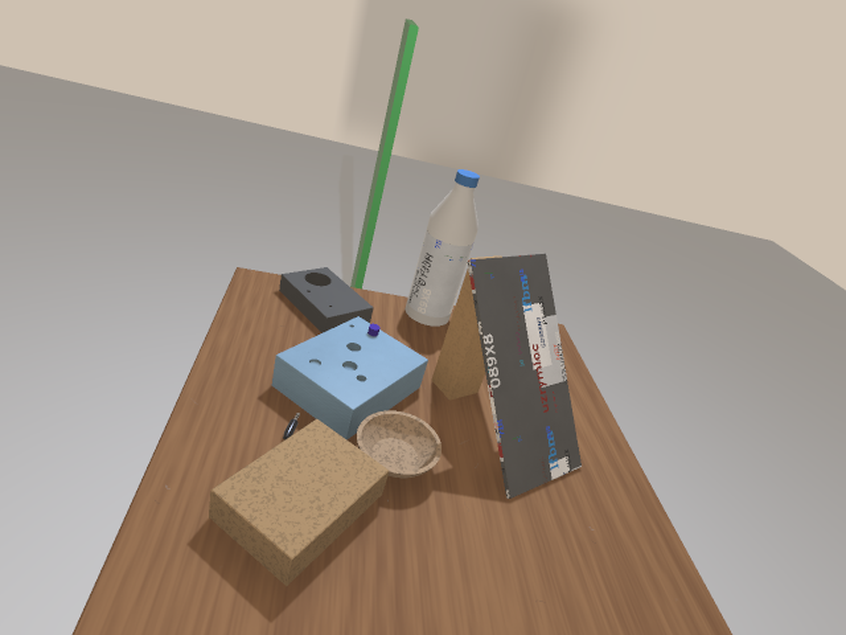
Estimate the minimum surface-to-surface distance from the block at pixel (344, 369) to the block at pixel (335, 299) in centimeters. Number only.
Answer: 2.9
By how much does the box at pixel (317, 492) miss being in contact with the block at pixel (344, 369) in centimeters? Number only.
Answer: 2.8
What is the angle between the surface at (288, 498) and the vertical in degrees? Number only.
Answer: 90
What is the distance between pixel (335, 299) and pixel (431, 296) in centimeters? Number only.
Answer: 13.3
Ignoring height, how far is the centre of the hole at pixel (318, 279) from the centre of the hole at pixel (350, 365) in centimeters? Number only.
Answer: 21.3
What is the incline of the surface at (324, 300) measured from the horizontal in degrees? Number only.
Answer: 0
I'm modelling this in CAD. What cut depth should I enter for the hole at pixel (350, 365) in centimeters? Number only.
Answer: 0.6
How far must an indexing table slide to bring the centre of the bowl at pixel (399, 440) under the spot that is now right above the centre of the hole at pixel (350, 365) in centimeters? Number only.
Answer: 10.3
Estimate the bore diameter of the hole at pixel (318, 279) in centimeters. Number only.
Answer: 3.7
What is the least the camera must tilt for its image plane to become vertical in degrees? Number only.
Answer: 30
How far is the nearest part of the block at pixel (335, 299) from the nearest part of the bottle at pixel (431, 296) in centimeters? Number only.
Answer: 6.8
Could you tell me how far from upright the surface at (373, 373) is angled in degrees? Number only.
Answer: 89
